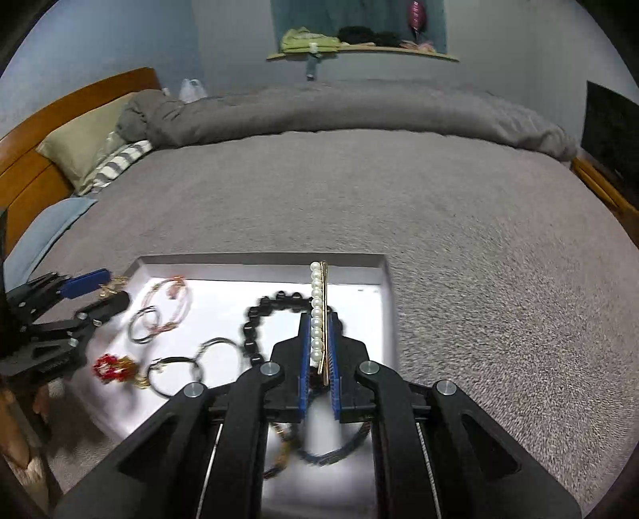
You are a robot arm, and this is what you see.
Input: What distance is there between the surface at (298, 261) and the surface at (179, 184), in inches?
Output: approximately 17.3 inches
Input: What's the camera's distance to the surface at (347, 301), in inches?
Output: approximately 8.1 inches
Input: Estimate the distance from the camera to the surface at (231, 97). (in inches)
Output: approximately 32.8 inches
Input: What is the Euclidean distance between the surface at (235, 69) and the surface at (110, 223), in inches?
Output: approximately 80.7 inches
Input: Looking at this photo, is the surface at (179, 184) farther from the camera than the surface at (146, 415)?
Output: yes
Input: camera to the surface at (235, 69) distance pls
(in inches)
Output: approximately 63.7 inches
